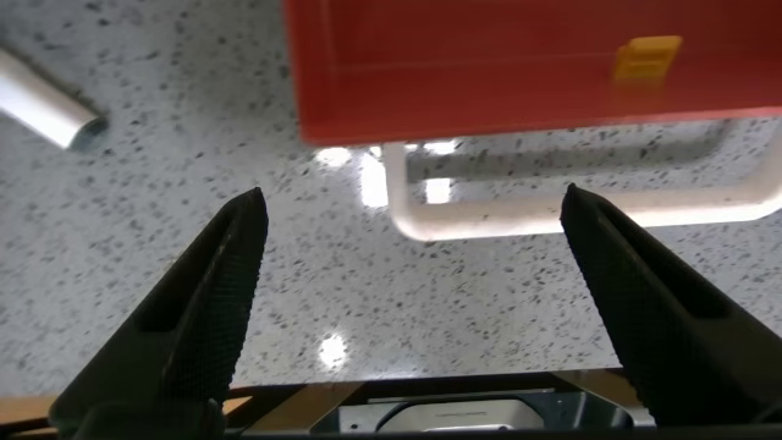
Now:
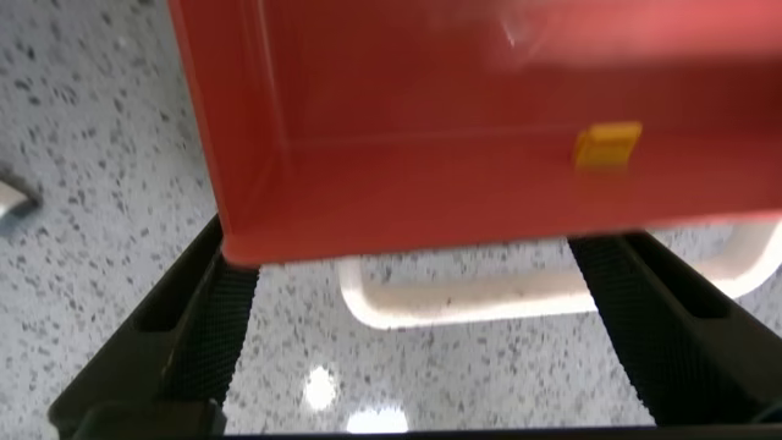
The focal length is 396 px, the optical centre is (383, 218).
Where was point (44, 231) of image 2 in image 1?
[110, 152]
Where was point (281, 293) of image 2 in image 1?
[323, 218]
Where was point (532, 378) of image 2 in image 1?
[554, 308]
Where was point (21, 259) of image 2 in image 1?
[90, 179]
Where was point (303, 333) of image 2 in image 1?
[342, 257]
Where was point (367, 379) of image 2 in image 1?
[399, 305]
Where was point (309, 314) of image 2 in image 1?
[348, 239]
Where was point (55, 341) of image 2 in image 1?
[118, 259]
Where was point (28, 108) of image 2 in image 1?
[97, 29]
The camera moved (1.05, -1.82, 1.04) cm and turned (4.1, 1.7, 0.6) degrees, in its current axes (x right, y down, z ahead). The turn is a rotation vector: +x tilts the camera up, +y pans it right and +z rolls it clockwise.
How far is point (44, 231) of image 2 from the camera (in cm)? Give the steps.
Match in image 1: (110, 152)
Lens distortion: small
Corrected for the turn = (110, 152) rotated by (-4.1, -1.7, -0.6) degrees = (94, 183)
Parallax in x = 94 - 44 = 50 px
Pixels from centre = 94 - 383 = -289 px
Depth = (focal length * move right - pixels from centre * move ahead) / parallax = (396 * 1.05 - (-289) * 1.04) / 50 = (415.8 - (-300.56)) / 50 = 716.36 / 50 = 14.3 cm
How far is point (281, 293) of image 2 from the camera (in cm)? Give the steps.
Match in image 1: (323, 218)
Lens distortion: small
Corrected for the turn = (323, 218) rotated by (-4.1, -1.7, -0.6) degrees = (311, 247)
Parallax in y = 247 - 293 = -46 px
Pixels from centre = 247 - 218 = 29 px
Depth = (focal length * move down - pixels from centre * move ahead) / parallax = (396 * (-1.82) - 29 * 1.04) / (-46) = (-720.72 - 30.16) / (-46) = -750.88 / (-46) = 16.3 cm
